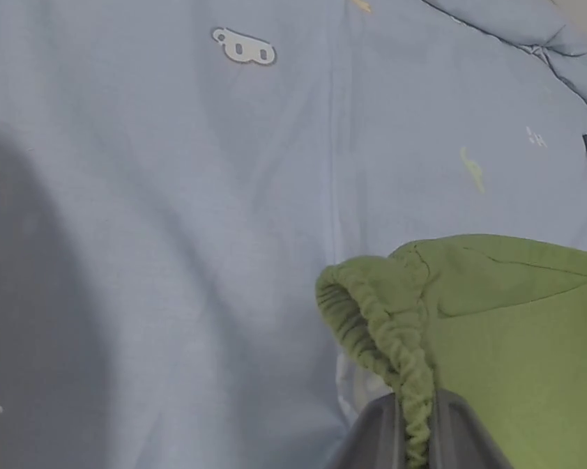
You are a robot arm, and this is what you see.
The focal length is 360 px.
Find the difference in distance from the camera, the surface at (138, 83) versus the surface at (325, 388).
(A) 1.0 cm
(B) 1.8 cm
(C) 3.3 cm
(D) 0.5 cm
Answer: (C) 3.3 cm
what is distance between the surface at (335, 97) and the surface at (325, 388)
(A) 44.8 cm
(B) 21.1 cm
Answer: (B) 21.1 cm
Tell me the distance between the camera and the surface at (267, 217).
(A) 13.5 cm
(B) 21.2 cm
(C) 8.5 cm
(D) 5.4 cm
Answer: (B) 21.2 cm
I'd like to know which is nearer the camera: the surface at (335, 97) or the surface at (284, 244).
(A) the surface at (284, 244)
(B) the surface at (335, 97)
Answer: (A) the surface at (284, 244)
Tell me whether the surface at (519, 172) is closer to the camera than the surface at (306, 258).
(A) Yes
(B) No
Answer: (B) No
